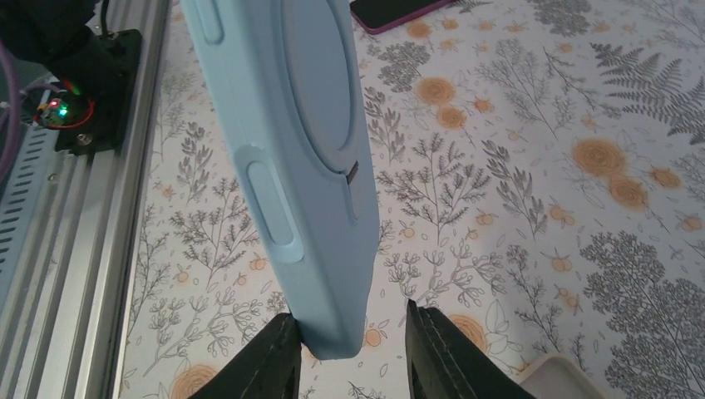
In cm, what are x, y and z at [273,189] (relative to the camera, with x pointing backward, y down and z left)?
(-7.3, -0.3, 1.7)

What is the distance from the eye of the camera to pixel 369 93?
0.400 m

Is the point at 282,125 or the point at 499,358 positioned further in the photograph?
the point at 499,358

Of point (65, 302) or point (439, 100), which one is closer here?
point (65, 302)

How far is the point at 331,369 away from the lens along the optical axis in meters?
0.268

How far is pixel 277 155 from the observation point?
7.0cm

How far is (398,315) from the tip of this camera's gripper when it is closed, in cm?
19.8

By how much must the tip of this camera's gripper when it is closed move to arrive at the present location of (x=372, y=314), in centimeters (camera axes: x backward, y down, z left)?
(-18.9, 5.5, -1.2)

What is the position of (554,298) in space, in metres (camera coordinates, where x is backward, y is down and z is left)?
(-0.278, 0.075, -0.157)

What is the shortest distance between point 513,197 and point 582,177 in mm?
68

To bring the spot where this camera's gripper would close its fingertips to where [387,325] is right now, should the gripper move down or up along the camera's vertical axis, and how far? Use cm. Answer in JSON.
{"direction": "down", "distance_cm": 6.2}

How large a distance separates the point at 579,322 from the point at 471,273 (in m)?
0.084

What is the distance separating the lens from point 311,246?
80 mm

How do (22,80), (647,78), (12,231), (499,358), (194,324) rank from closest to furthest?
(499,358) → (194,324) → (12,231) → (647,78) → (22,80)

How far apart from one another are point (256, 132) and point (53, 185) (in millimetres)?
426

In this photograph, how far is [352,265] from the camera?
10.3 cm

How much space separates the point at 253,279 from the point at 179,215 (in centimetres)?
10.5

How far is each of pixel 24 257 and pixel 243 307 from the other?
224 millimetres

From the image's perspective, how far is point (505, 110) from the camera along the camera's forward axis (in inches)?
14.62

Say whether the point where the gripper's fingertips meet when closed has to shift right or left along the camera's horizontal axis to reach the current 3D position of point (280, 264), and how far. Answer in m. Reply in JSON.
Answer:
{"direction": "left", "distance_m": 0.019}

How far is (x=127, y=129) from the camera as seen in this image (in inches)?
15.84

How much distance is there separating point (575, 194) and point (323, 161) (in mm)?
309

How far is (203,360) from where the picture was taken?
0.279 metres

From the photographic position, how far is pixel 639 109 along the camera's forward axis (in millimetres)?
357

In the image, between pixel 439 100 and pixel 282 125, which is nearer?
pixel 282 125

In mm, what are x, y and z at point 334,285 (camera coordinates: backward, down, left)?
(-88, 20, 5)

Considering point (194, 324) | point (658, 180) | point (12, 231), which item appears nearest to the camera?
point (194, 324)
